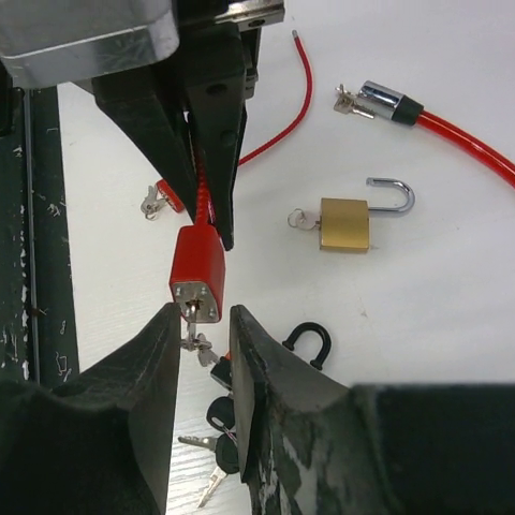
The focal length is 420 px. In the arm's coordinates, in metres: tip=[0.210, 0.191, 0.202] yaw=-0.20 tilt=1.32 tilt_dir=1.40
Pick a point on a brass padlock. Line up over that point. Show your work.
Brass padlock: pixel (342, 224)
Going straight down, the gripper lands at: (234, 394)
Offset right in the picture ≈ 0.097 m
Offset up in the picture ≈ 0.136 m
Picture right, in the arm's axes = (cos(yaw), sin(yaw)) = (cos(-0.20), sin(-0.20)) = (0.980, -0.199)
Picture up, in the arm's axes = (-sin(yaw), cos(yaw)) = (0.199, 0.980)
Move = offset right × picture right + offset up × picture up = 0.097 × (0.980, -0.199) + 0.136 × (0.199, 0.980) = (0.122, 0.114) m
Goal = tip + move = (0.210, 0.191) + (0.122, 0.114) = (0.332, 0.305) m
Distance to move = √(0.122² + 0.114²) = 0.167 m
Lined up already (within 0.02 m)? 0.167 ≥ 0.02, so no
